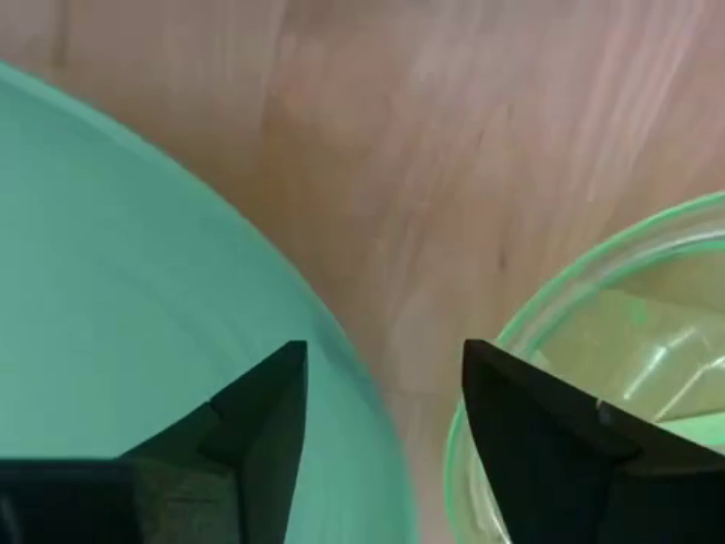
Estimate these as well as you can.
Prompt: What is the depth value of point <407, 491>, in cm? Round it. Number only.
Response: 16

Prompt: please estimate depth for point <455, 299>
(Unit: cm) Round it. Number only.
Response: 13

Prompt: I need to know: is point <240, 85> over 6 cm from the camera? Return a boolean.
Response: true

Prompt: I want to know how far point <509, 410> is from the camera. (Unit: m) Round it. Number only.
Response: 0.08

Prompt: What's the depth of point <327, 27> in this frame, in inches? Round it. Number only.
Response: 4

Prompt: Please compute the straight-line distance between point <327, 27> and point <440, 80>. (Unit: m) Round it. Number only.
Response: 0.03

